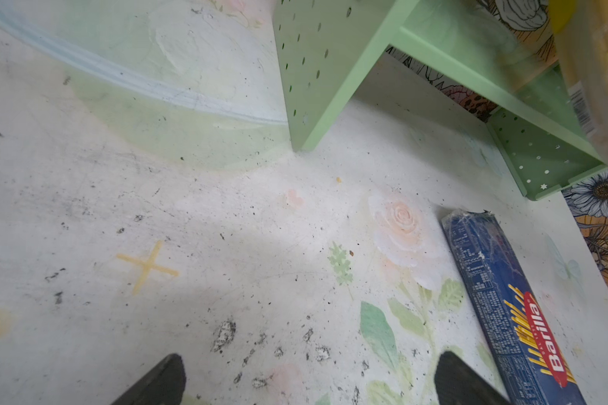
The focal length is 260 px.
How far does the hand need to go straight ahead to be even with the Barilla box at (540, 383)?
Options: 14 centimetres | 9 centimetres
9 centimetres
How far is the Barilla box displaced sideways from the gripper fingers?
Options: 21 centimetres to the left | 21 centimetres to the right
21 centimetres to the right
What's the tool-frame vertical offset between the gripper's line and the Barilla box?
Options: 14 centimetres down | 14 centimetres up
14 centimetres down
